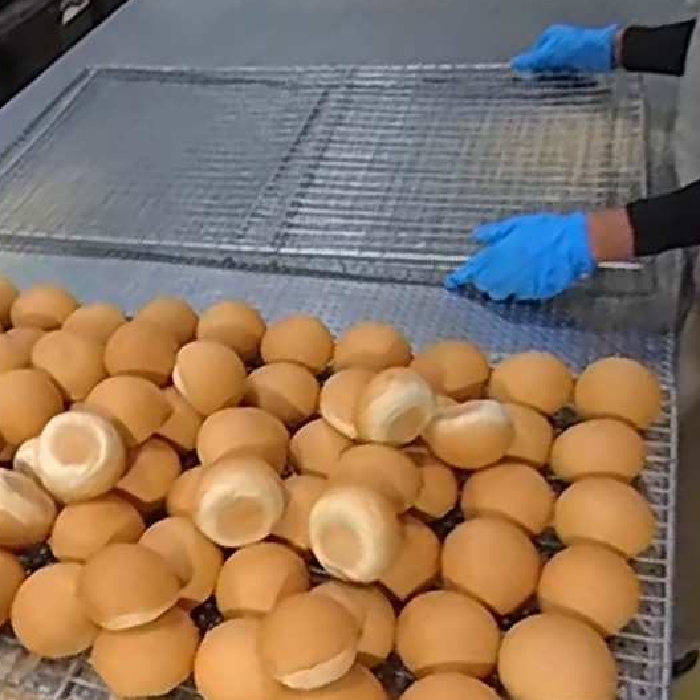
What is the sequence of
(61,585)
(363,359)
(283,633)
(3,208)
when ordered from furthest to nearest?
(3,208) → (363,359) → (61,585) → (283,633)

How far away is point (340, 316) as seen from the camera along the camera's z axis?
112.2 centimetres

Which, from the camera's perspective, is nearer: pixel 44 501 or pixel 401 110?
pixel 44 501

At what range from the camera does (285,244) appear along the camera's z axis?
1.185 metres

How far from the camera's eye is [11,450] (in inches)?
33.28

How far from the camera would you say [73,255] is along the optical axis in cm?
120.2

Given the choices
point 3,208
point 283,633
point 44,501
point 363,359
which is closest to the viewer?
point 283,633

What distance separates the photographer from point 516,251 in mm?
1044

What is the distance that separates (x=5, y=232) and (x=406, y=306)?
0.537 metres

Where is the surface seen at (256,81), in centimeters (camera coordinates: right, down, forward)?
(-15.9, -44.1, 159.9)

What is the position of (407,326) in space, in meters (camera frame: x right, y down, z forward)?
(0.064, -0.024, 1.097)

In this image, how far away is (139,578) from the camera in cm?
69.4

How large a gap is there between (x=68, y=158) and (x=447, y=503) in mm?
867

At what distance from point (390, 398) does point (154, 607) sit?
24.9cm

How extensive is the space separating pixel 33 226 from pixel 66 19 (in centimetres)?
165.0

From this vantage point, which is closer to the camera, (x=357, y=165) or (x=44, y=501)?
(x=44, y=501)

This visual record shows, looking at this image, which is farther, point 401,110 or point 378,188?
point 401,110

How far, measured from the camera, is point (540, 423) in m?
0.875

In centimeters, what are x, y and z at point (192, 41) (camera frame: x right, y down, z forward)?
(-34.7, -66.6, 209.4)

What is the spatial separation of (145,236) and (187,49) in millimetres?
1004

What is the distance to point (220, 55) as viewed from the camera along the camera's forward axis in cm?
207.6

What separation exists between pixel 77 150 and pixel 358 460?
87.2cm

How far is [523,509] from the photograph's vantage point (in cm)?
79.6
